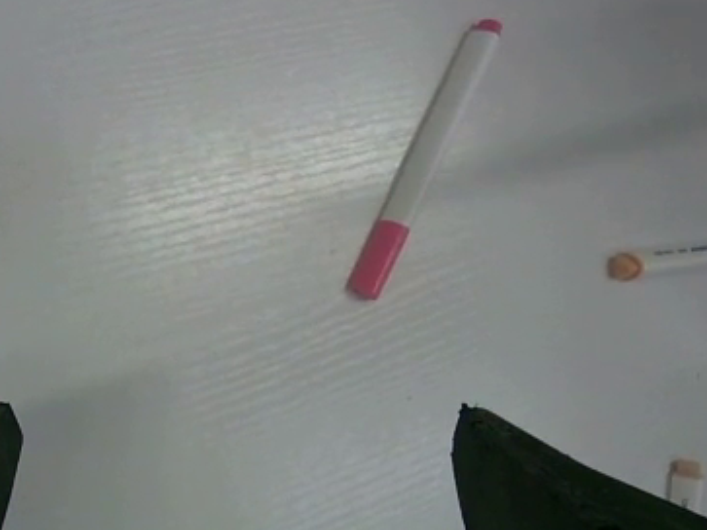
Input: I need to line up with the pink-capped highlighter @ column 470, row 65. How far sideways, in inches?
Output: Right: 3.6 in
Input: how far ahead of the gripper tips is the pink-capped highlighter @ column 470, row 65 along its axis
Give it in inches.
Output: 7.7 in
